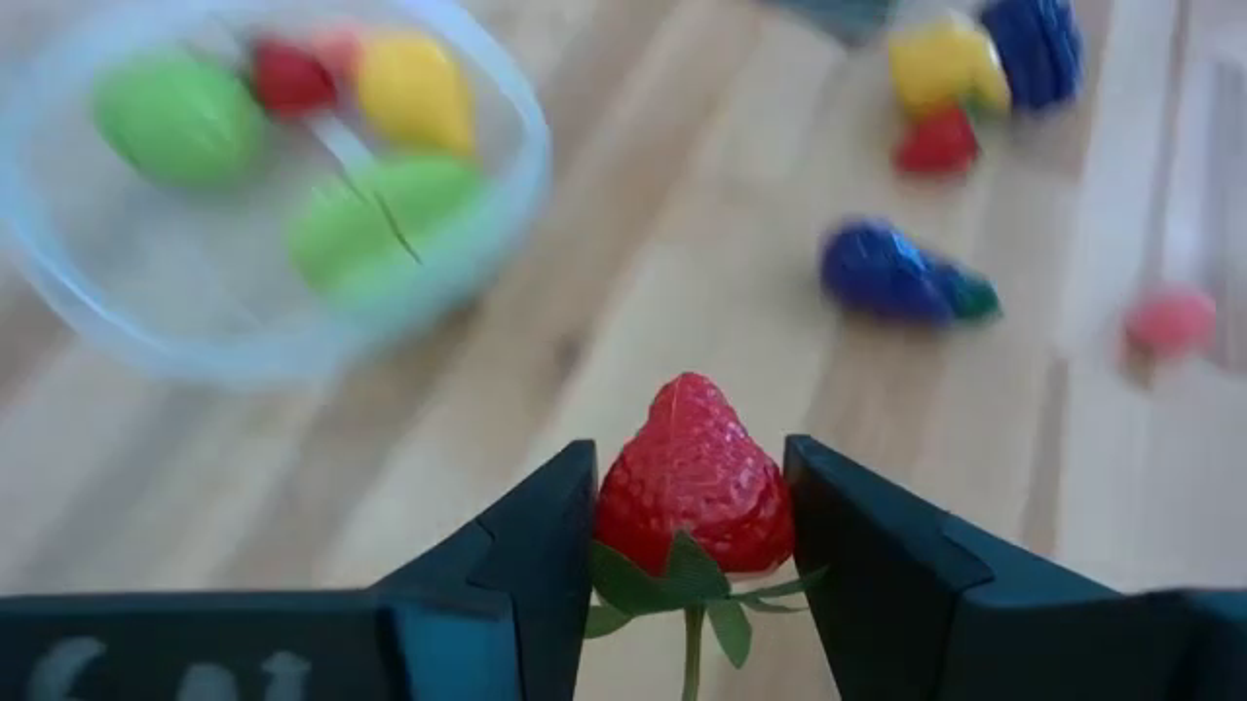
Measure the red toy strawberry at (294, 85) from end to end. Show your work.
Actual size ~ 2.9 cm
Endpoints: (294, 45), (294, 117)
Size in pixels = 117 - 45 = 72 px
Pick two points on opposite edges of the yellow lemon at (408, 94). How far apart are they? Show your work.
Actual size ~ 4.3 cm
Endpoints: (357, 94), (470, 94)
Size in pixels = 470 - 357 = 113 px
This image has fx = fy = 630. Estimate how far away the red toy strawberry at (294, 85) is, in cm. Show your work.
Depth = focal length * actual size / size in pixels = 630 * 2.9 / 72 = 25.4 cm
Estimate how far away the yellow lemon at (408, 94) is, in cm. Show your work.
Depth = focal length * actual size / size in pixels = 630 * 4.3 / 113 = 24.0 cm
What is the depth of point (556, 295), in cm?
25.9
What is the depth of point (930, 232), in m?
0.29
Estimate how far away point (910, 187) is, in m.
0.30
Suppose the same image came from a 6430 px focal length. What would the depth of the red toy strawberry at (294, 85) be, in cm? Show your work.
Depth = focal length * actual size / size in pixels = 6430 * 2.9 / 72 = 259.0 cm
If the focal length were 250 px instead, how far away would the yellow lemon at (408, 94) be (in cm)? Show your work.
Depth = focal length * actual size / size in pixels = 250 * 4.3 / 113 = 9.5 cm
